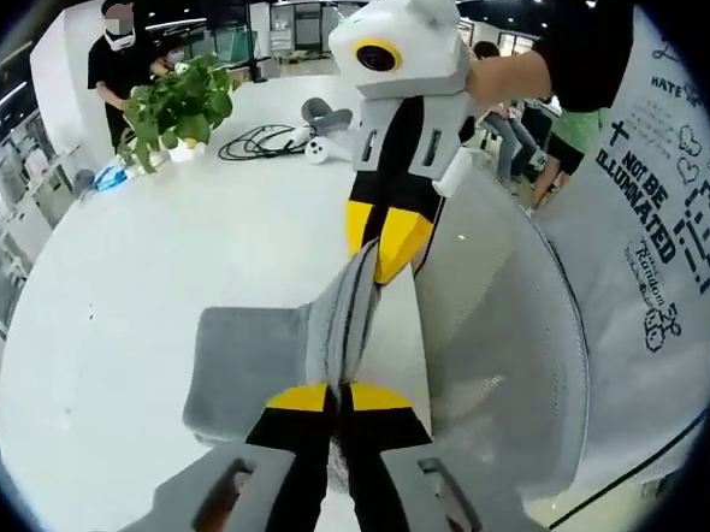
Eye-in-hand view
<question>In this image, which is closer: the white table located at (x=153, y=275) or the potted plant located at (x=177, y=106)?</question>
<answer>The white table.</answer>
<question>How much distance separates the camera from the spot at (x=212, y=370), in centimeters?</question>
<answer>27.2 cm.</answer>
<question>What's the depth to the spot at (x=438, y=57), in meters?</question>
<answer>0.100 m.</answer>
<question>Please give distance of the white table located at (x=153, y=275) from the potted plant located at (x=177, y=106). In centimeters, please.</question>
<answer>42.9 cm.</answer>
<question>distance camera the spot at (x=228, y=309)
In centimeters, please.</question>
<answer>32.0 cm.</answer>
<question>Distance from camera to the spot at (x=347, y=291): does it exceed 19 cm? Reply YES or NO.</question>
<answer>NO.</answer>
